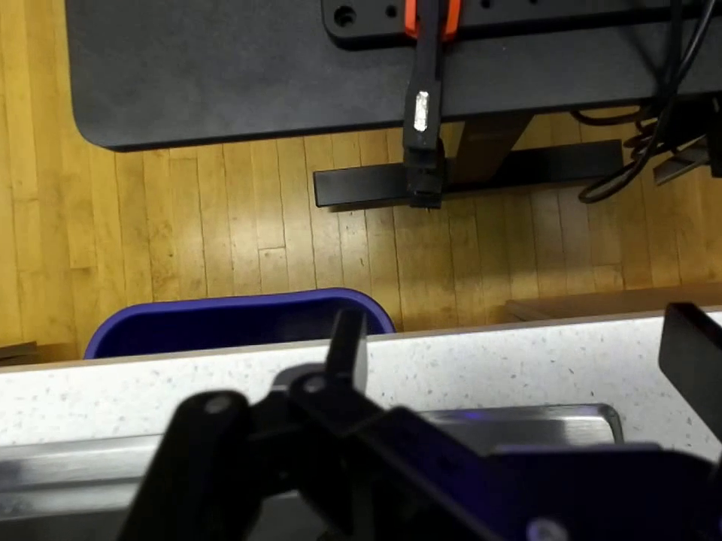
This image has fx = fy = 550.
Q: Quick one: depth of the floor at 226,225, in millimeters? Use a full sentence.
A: The estimated depth of the floor at 226,225 from the camera is 1118 millimeters.
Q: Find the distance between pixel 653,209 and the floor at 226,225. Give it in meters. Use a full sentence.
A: Pixel 653,209 and the floor at 226,225 sit about 0.839 meters from each other.
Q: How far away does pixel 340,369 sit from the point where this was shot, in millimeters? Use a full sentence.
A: Along the camera's viewing axis, pixel 340,369 is 126 millimeters out.
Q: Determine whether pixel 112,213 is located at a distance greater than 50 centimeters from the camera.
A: Yes
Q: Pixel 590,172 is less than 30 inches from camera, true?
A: No
